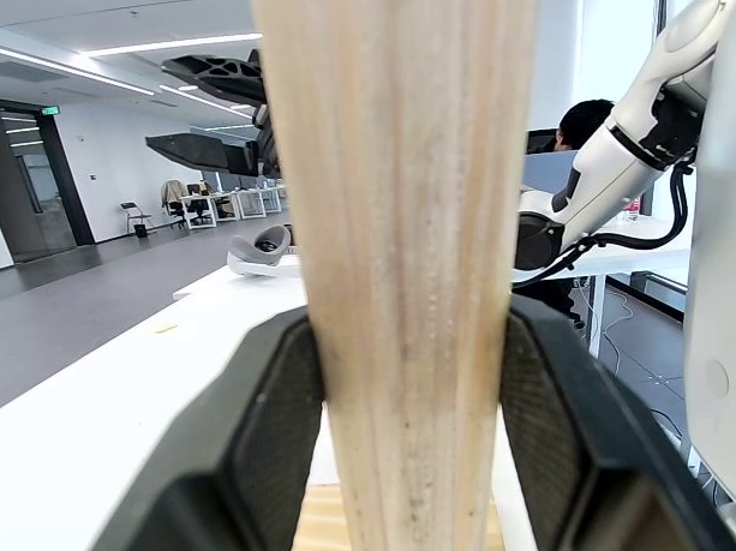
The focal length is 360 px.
- Find the depth of point [345, 394]. In meters, please. Digits only.
= 0.082
- Point [510, 77]: less than 0.1 m from camera?
= Yes.
- Where along the depth axis is point [623, 165], counting from the camera (meters)? Digits only.
= 0.315
- Work out how far point [510, 77] is from point [371, 276]. In meters, please. Digits only.
= 0.041
- camera to point [570, 222] distance pls
In meters, please. Digits only.
= 0.368
